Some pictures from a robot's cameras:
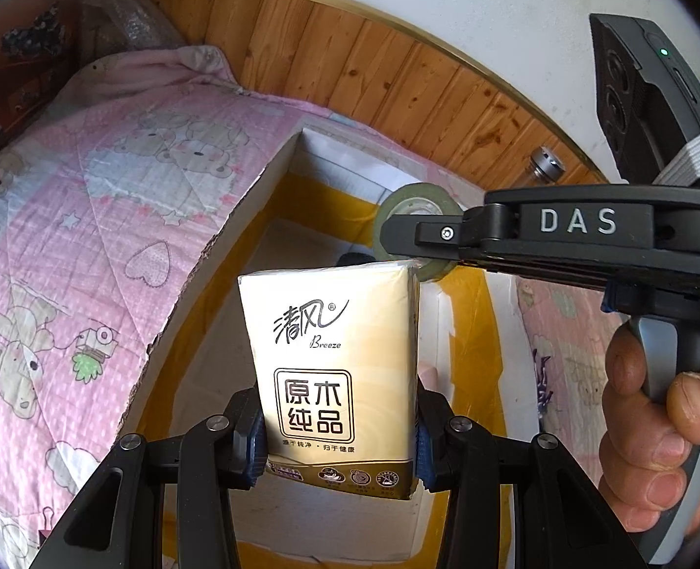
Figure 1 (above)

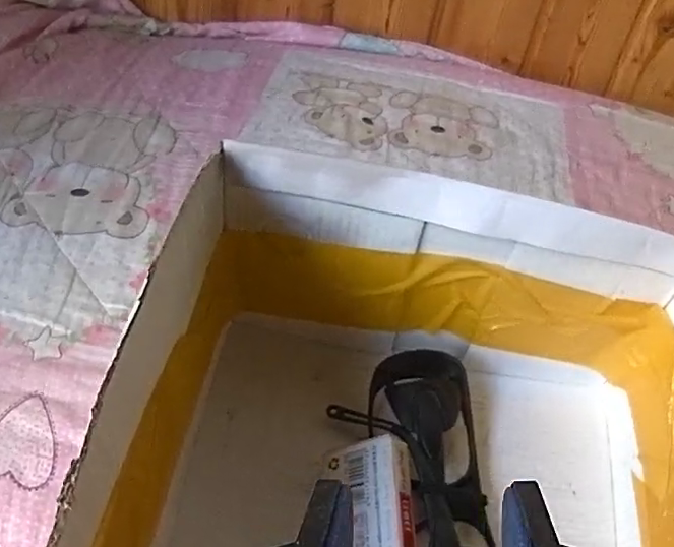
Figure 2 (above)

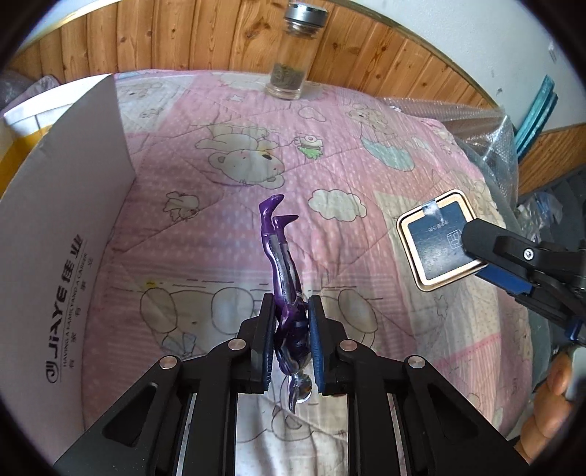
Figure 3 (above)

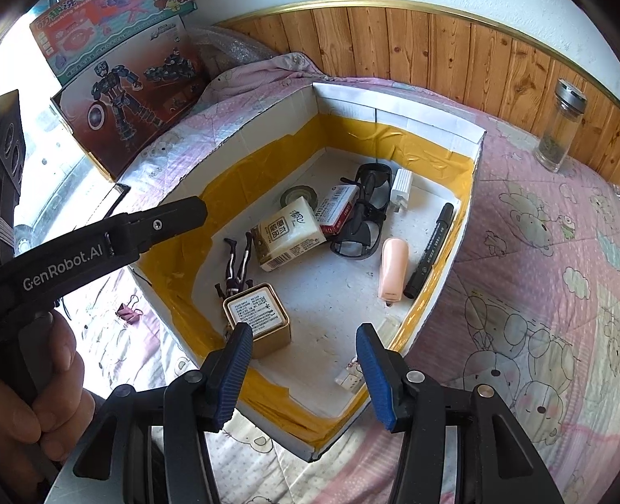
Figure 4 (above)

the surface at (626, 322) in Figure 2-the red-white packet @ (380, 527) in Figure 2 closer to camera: The red-white packet @ (380, 527) in Figure 2
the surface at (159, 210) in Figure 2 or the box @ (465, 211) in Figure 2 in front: The box @ (465, 211) in Figure 2
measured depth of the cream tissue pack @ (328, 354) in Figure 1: 7.8 cm
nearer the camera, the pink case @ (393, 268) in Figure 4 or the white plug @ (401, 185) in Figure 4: The pink case
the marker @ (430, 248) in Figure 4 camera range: 24.9 cm
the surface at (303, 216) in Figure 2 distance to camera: 27.3 cm
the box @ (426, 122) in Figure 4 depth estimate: 22.5 cm
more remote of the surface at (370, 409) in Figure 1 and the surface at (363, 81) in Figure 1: The surface at (363, 81) in Figure 1
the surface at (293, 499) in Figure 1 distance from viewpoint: 18.5 cm
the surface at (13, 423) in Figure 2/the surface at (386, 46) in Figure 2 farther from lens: The surface at (386, 46) in Figure 2
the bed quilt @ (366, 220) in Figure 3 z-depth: 23.9 cm
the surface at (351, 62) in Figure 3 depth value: 38.3 cm
